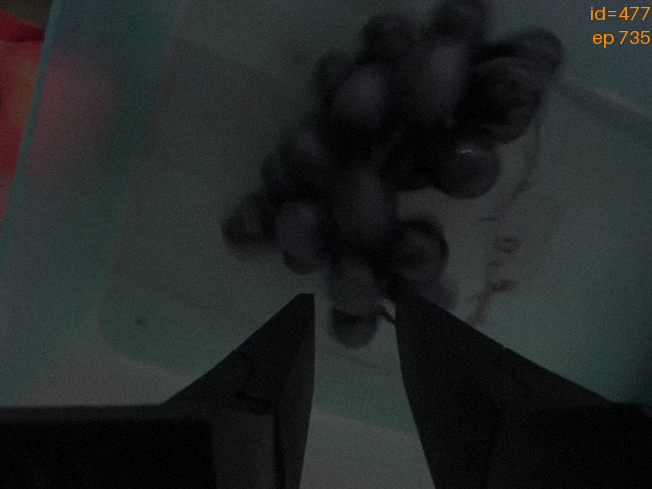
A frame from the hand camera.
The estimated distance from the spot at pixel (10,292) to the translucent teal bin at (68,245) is 3.1 cm.
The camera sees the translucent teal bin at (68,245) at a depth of 16.7 cm.
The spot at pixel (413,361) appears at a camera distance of 9.1 cm.
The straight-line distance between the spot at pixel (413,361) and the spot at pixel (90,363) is 14.9 cm.
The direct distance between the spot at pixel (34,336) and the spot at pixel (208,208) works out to 8.9 cm.
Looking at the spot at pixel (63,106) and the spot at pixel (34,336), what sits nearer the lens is the spot at pixel (63,106).
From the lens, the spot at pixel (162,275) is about 17.4 cm away.
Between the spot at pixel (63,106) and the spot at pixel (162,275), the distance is 7.0 cm.
